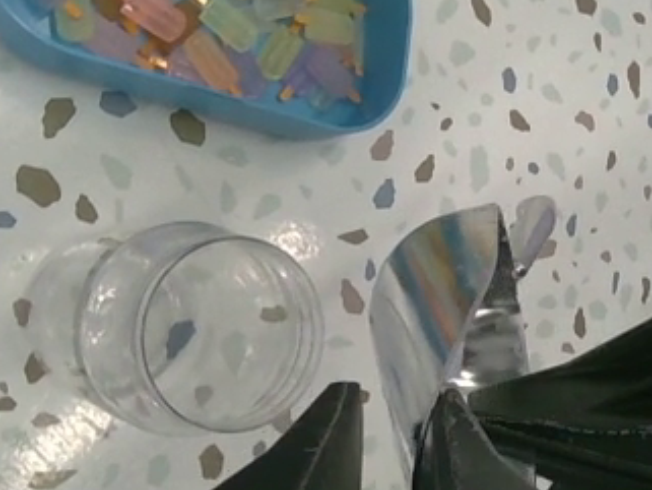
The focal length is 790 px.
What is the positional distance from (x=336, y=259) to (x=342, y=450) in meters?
0.309

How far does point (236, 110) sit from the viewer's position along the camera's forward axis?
1.185 feet

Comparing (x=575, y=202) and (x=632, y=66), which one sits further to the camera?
(x=632, y=66)

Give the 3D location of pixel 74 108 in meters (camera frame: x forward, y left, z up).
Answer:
(0.355, 0.106, 0.058)

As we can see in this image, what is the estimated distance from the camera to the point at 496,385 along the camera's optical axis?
8.19 inches

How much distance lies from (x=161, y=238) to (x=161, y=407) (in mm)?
56

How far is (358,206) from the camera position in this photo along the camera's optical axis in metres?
0.426

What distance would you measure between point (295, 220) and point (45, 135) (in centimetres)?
12.1

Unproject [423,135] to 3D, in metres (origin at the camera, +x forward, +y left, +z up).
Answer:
(0.450, -0.056, 0.062)

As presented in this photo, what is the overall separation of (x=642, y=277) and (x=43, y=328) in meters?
0.397

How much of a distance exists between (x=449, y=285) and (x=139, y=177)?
219 mm

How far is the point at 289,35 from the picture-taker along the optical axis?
0.398 meters

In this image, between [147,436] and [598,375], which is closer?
[598,375]

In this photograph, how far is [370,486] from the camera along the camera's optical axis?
42.2 centimetres

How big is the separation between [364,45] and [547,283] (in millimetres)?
194

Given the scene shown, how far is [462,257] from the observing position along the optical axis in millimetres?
190

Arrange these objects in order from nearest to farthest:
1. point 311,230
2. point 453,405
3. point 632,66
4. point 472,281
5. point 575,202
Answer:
point 453,405, point 472,281, point 311,230, point 575,202, point 632,66

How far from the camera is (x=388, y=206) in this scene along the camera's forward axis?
0.436 meters

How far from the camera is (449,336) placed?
0.552 ft

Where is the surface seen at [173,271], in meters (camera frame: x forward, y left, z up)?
(0.240, 0.044, -0.008)

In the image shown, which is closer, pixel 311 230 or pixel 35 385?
pixel 35 385

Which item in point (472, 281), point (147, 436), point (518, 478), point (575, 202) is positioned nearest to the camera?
point (518, 478)

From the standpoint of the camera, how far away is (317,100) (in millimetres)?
405
